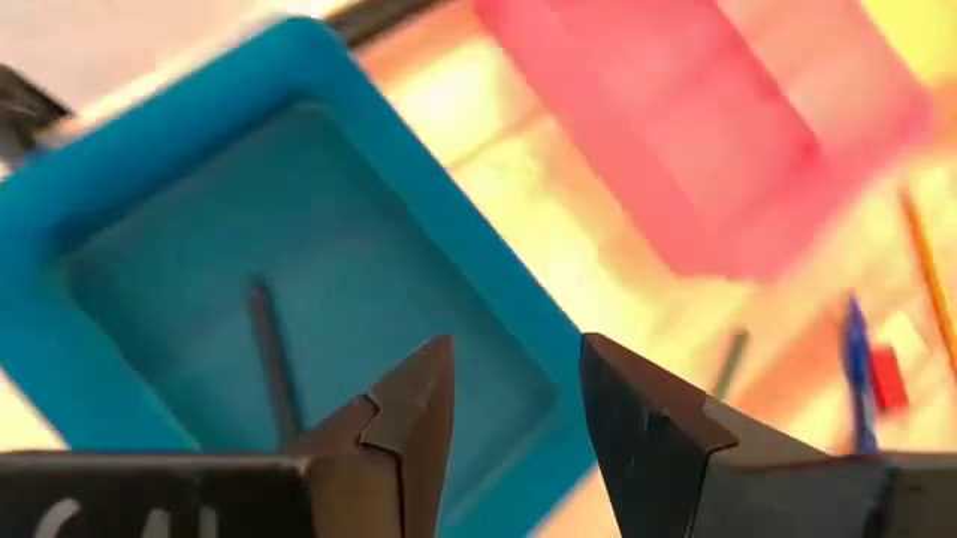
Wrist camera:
the blue pen at 856,328 offset left or right (cm): right 25.8
the blue pen at 856,328 observed depth (cm): 34.4
